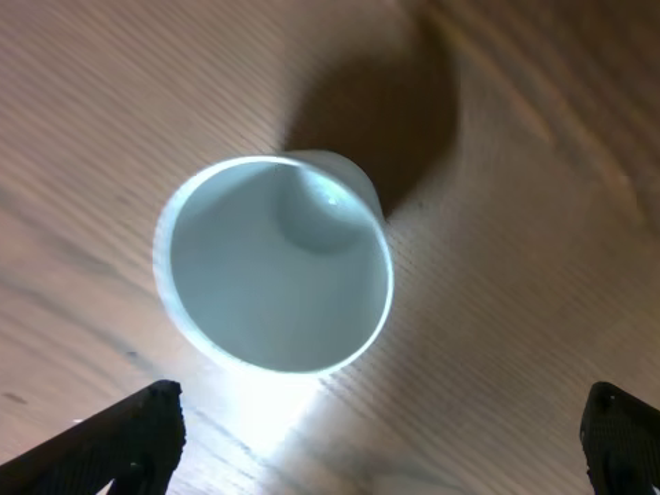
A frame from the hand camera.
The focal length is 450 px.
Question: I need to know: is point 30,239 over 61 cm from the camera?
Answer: Nope

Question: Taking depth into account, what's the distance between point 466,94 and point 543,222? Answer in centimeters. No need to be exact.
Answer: About 7 cm

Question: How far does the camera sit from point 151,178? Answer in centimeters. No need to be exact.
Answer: About 23 cm

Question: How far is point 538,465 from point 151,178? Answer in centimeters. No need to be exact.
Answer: About 27 cm

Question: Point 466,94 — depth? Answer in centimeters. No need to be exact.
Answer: About 19 cm

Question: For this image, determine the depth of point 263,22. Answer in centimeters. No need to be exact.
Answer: About 20 cm

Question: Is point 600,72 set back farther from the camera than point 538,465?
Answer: Nope

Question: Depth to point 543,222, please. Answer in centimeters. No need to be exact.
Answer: About 21 cm

